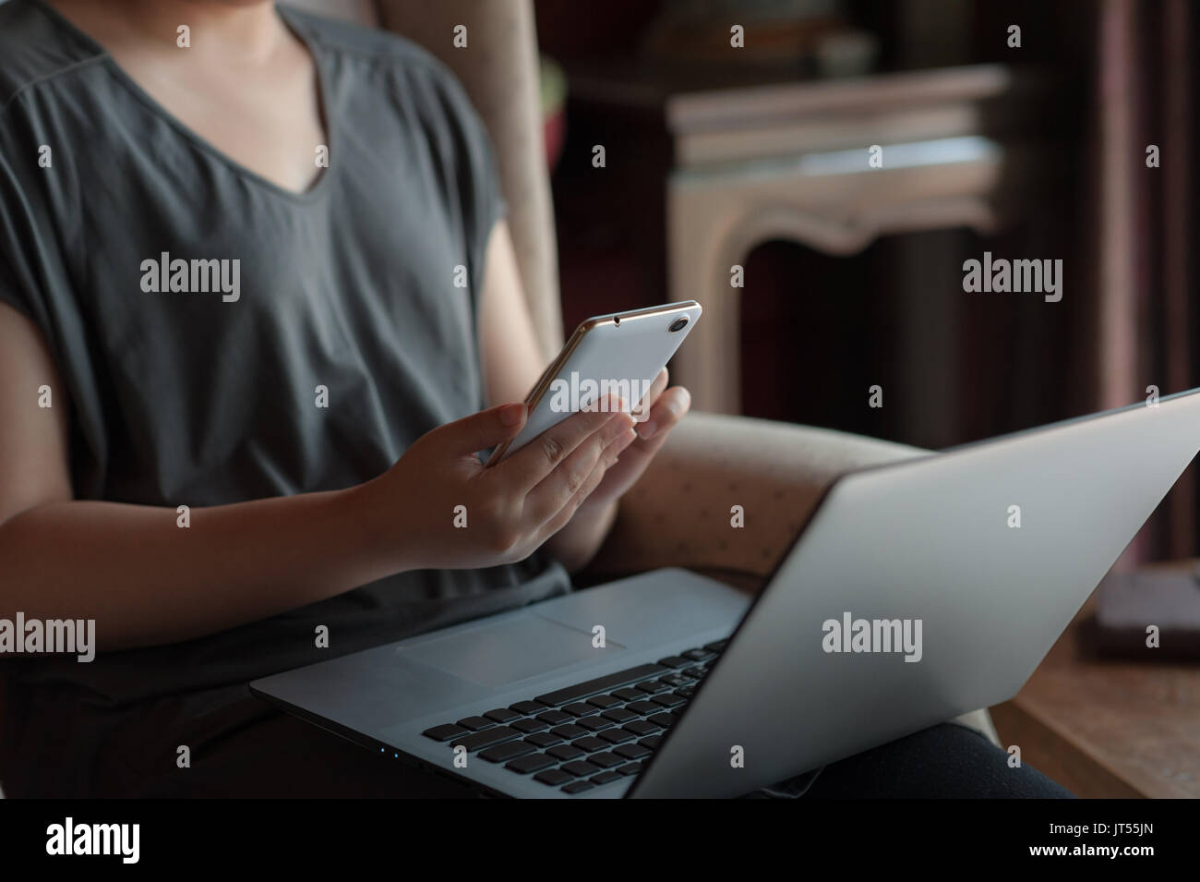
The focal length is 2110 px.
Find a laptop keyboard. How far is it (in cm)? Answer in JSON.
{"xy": [584, 724], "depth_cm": 121.3}
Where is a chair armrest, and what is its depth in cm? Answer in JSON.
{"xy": [727, 481], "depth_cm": 160.6}
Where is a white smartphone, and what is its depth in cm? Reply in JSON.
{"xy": [605, 365], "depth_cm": 118.3}
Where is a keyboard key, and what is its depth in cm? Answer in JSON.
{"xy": [599, 685], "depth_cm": 126.1}
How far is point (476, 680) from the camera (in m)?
1.268
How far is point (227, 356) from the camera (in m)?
1.359
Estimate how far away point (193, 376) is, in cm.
135.8
